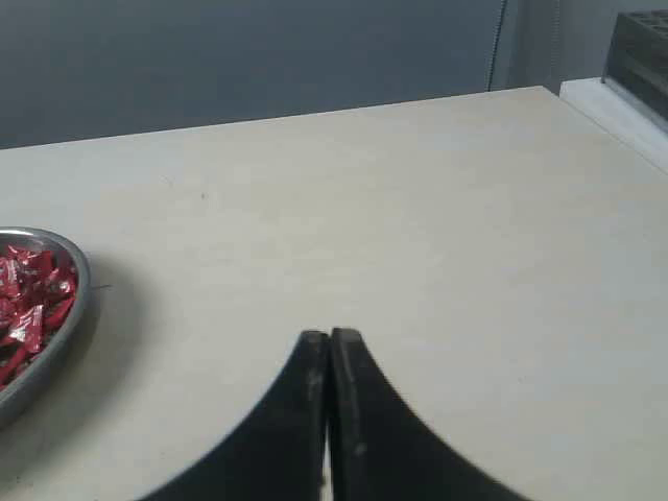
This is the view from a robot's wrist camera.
Operator: In which lateral direction, left or right, does the steel bowl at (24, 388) sit relative to the gripper?
Robot: left
Operator: How much should the hand move up or down, in its own frame, to line up with the steel bowl, in mm? A rough figure will do. Spell it out.
Robot: down by one hundred eighteen millimetres
